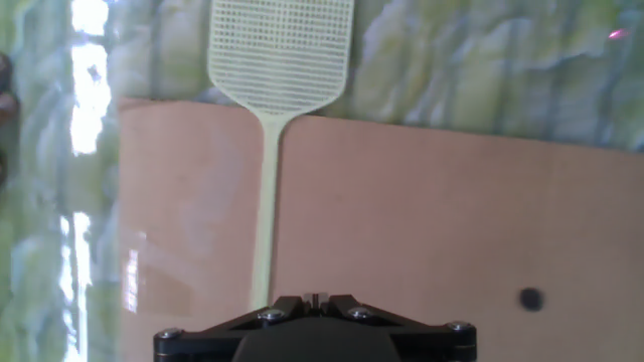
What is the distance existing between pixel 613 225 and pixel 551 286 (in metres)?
0.068

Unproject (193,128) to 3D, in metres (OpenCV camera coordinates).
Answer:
(-0.106, -0.039, 0.369)

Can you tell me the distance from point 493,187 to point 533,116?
0.064 m

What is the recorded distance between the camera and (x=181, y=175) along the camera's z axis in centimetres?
37.6

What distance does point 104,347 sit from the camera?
40.9cm

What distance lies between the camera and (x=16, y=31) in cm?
36.7

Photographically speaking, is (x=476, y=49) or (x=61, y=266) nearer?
(x=476, y=49)

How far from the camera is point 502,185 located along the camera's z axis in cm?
36.3

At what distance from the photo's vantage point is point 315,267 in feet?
1.255

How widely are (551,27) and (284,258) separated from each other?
0.278 meters

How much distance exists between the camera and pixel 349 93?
14.30 inches

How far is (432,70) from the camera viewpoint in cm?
35.6

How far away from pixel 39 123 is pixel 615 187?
46.8cm

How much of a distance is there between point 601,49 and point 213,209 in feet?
1.078

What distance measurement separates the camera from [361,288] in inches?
15.10

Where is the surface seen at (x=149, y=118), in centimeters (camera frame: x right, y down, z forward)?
(-14.2, -4.8, 37.0)

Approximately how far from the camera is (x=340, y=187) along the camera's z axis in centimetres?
37.0

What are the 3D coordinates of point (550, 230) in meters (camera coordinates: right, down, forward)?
(0.181, 0.043, 0.367)

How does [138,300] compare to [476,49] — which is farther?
[138,300]

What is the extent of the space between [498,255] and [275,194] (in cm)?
18.9
